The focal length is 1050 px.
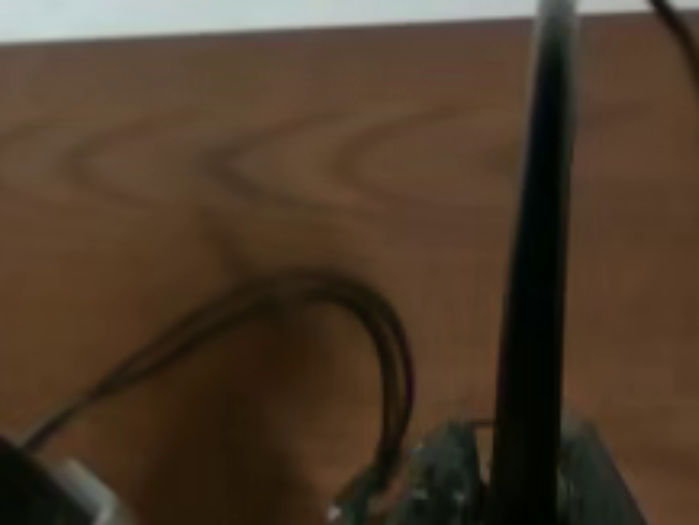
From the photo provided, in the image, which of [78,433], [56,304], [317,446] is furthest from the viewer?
[56,304]

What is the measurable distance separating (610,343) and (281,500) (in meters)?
0.206

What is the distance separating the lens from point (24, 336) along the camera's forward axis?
0.732 metres

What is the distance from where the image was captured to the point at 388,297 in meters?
0.641

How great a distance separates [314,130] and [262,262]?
97 mm

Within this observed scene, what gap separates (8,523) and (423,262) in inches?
10.83

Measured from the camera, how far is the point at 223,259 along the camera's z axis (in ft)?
2.283

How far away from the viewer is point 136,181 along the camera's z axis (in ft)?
2.451

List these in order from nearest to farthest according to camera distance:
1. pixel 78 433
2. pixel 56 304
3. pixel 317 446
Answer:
pixel 317 446 → pixel 78 433 → pixel 56 304

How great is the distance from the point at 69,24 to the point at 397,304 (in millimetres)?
350

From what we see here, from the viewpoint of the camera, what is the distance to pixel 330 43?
73.3 cm

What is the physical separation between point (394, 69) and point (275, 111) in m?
0.088

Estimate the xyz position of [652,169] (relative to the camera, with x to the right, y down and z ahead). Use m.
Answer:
(0.182, -0.055, 0.608)

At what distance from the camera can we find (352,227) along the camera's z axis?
0.670m

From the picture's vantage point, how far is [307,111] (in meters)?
0.718

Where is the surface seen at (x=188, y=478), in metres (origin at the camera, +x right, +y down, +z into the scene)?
(-0.090, 0.124, 0.647)

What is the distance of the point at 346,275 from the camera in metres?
0.658

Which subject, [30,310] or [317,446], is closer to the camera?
[317,446]

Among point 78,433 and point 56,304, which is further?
point 56,304

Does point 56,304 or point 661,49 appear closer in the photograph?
point 661,49

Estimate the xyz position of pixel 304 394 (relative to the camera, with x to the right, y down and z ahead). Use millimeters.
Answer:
(-23, 76, 639)

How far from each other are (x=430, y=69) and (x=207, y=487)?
296 mm

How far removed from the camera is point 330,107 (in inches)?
28.04
